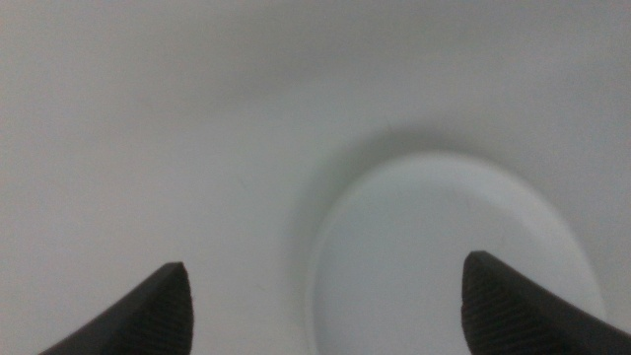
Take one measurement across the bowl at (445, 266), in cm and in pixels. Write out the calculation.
Actual size ≈ 19.2 cm
Edges: (315, 253), (584, 253)
Size in the image = 584 - 315 = 269 px
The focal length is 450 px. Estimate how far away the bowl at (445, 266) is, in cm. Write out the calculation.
Depth = focal length × actual size / size in the image = 450 × 19.2 / 269 = 32.1 cm
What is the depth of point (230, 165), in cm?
30.2
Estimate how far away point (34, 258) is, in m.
0.261
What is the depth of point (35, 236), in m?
0.265
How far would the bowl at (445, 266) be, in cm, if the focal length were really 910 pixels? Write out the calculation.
Depth = focal length × actual size / size in the image = 910 × 19.2 / 269 = 65.0 cm
